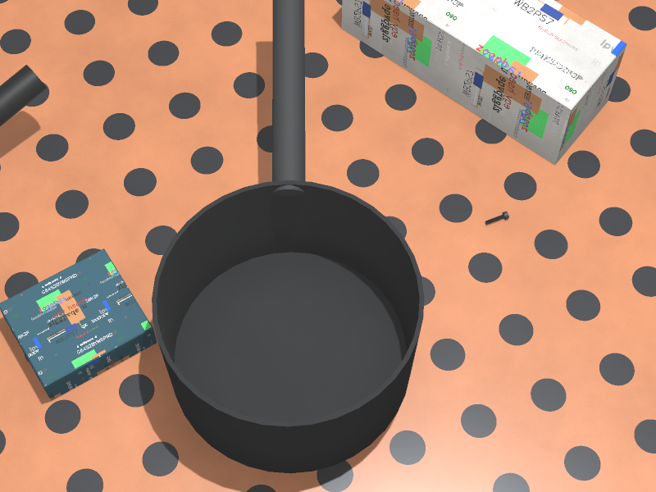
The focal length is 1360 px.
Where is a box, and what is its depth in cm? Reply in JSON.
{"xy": [78, 324], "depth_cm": 91.4}
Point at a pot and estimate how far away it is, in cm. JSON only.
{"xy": [289, 303], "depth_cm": 94.7}
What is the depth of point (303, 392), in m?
0.917
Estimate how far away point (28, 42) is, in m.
1.055
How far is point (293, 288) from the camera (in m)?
0.953
